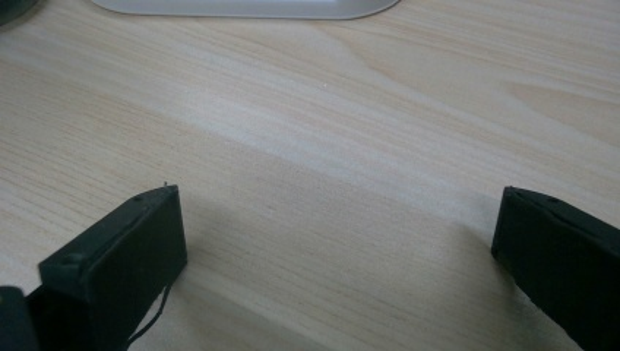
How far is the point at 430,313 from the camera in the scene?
90 millimetres

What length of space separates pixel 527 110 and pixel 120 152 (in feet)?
0.507

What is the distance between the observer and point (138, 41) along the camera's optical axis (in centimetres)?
14.2

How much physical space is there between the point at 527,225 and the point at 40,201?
0.476 ft

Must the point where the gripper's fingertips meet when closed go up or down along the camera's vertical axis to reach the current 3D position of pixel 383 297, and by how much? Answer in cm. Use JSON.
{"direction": "down", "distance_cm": 2.9}

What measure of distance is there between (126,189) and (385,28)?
0.126 m

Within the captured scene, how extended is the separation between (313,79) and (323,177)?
0.148ft

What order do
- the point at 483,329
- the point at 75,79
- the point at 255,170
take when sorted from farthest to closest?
the point at 75,79
the point at 255,170
the point at 483,329

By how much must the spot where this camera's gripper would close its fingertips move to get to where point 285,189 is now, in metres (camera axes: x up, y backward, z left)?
(0.002, 0.004, 0.017)

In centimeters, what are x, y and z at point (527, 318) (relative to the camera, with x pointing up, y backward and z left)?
(-4.0, -8.9, -6.2)

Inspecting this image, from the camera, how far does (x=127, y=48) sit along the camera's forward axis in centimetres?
14.0

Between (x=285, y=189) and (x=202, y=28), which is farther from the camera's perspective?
(x=202, y=28)

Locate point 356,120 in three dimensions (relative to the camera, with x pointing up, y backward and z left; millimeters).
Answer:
(21, -121, -18)

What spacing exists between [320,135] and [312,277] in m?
0.051

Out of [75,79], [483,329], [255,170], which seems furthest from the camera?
[75,79]

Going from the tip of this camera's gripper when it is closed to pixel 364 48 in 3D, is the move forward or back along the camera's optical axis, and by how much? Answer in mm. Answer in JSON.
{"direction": "forward", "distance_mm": 26}

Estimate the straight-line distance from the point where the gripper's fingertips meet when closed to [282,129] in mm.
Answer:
31

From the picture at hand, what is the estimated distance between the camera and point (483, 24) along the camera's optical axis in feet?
0.474

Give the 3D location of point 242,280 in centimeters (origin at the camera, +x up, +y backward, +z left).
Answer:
(-3.1, -9.5, 2.0)

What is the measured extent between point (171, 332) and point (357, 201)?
0.068 metres

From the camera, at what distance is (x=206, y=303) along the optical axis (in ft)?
0.303

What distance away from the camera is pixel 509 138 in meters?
0.117

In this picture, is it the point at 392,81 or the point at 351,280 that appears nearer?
the point at 351,280

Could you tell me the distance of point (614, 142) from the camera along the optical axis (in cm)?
11.5

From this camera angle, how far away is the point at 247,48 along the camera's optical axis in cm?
13.9

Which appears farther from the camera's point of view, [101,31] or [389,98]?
[101,31]

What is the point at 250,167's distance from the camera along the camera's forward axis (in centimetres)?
11.2
